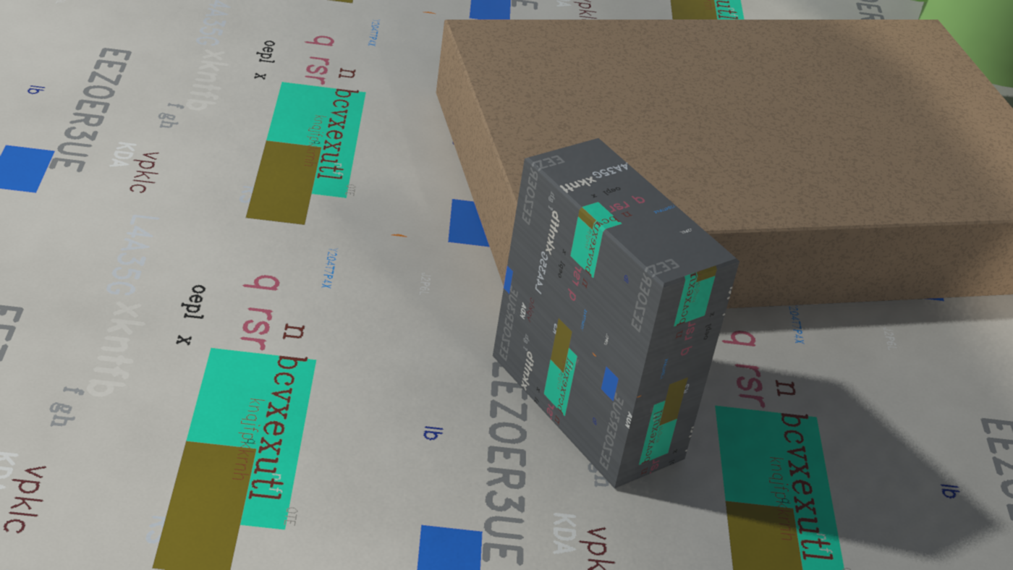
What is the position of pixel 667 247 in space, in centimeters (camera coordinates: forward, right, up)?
(45.9, 4.6, 1.1)

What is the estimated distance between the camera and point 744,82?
2.070 feet

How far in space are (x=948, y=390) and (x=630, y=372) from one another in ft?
0.474

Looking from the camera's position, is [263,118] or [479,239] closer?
[479,239]

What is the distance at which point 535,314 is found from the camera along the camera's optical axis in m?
0.506

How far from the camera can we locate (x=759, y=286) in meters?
0.570

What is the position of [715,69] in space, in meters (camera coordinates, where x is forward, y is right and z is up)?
(0.636, 0.083, 0.086)

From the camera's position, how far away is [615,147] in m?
0.582

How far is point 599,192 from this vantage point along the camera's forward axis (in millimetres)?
476

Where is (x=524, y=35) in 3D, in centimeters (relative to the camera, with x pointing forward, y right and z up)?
(63.8, 0.7, 10.0)

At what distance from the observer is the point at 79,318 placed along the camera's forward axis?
526 mm

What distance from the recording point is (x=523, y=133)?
1.907 ft

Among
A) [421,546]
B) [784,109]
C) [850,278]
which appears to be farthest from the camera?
[784,109]

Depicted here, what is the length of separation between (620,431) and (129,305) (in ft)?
0.566

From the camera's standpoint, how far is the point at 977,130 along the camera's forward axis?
0.625 meters

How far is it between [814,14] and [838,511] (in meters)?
0.331

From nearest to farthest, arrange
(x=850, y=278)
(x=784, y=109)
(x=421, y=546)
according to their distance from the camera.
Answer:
(x=421, y=546) → (x=850, y=278) → (x=784, y=109)

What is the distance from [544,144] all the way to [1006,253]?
0.575 feet

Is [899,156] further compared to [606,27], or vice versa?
[606,27]

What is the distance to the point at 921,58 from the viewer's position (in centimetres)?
66.5

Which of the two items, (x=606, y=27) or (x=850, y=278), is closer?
(x=850, y=278)

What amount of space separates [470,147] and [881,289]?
162 mm

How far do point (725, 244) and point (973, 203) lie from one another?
101 mm
